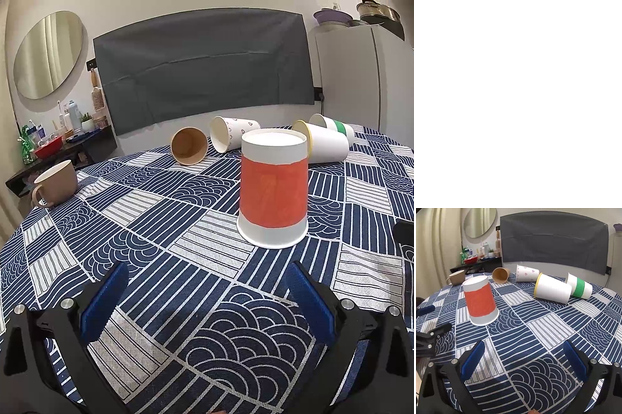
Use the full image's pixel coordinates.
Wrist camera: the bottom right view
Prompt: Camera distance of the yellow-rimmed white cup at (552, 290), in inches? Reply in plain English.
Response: From the viewpoint of this photo, the yellow-rimmed white cup at (552, 290) is 9 inches away.

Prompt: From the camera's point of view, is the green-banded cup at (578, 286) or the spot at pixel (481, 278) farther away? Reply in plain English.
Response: Depth comparison of the spot at pixel (481, 278) and the green-banded cup at (578, 286): the farther is the green-banded cup at (578, 286).

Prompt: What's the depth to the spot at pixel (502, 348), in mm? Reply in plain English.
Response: The depth of the spot at pixel (502, 348) is 151 millimeters.

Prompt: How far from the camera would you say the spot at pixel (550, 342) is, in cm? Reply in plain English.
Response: The spot at pixel (550, 342) lies at roughly 16 centimeters from the camera.

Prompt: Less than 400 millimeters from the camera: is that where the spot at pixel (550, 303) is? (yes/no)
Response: yes

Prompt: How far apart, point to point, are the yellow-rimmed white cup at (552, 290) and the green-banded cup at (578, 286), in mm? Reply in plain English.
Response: distance from the yellow-rimmed white cup at (552, 290) to the green-banded cup at (578, 286) is roughly 99 millimeters

